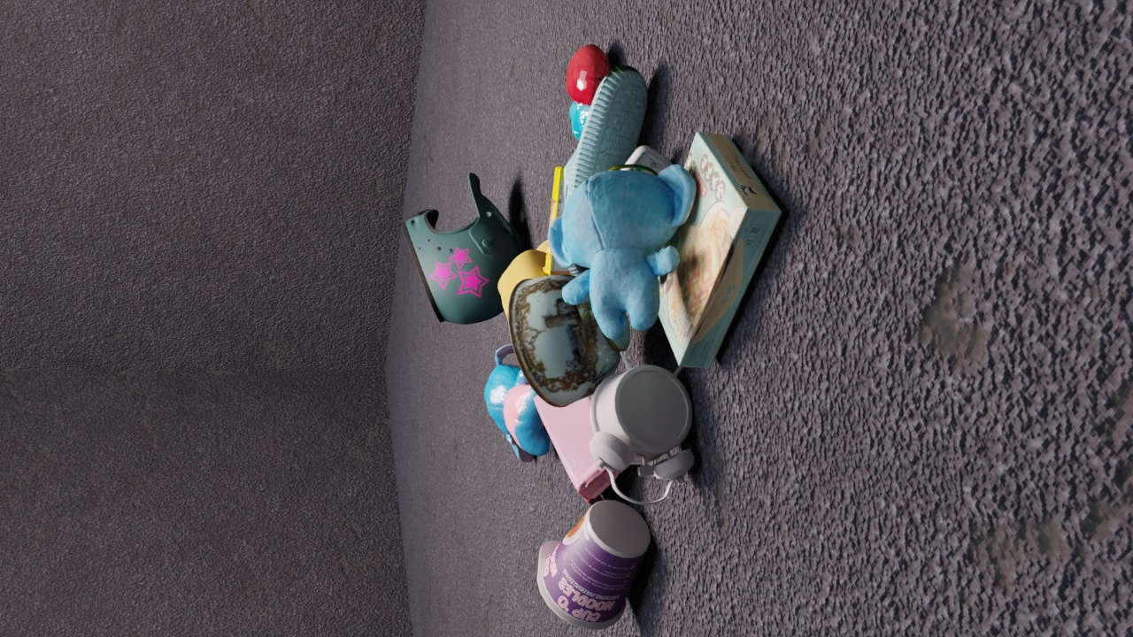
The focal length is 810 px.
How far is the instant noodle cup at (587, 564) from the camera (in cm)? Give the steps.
Endpoints: (598, 501), (598, 629)
True span: about 15.9 cm
Span in the image = 629 - 501 = 128 px
Distance from the camera = focal length * true span / span in the image = 810 * 15.9 / 128 = 100.6 cm
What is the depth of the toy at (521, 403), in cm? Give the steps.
Endpoints: (496, 349), (546, 454)
True span: about 19.7 cm
Span in the image = sqrt((546 - 496)^2 + (454 - 349)^2) = 116 px
Distance from the camera = focal length * true span / span in the image = 810 * 19.7 / 116 = 137.6 cm
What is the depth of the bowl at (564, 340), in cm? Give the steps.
Endpoints: (523, 281), (590, 395)
True span: about 15.2 cm
Span in the image = sqrt((590 - 523)^2 + (395 - 281)^2) = 132 px
Distance from the camera = focal length * true span / span in the image = 810 * 15.2 / 132 = 93.3 cm
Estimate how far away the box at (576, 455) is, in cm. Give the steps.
Endpoints: (546, 402), (586, 501)
True span: about 14.8 cm
Span in the image = sqrt((586 - 546)^2 + (501 - 402)^2) = 107 px
Distance from the camera = focal length * true span / span in the image = 810 * 14.8 / 107 = 112.0 cm
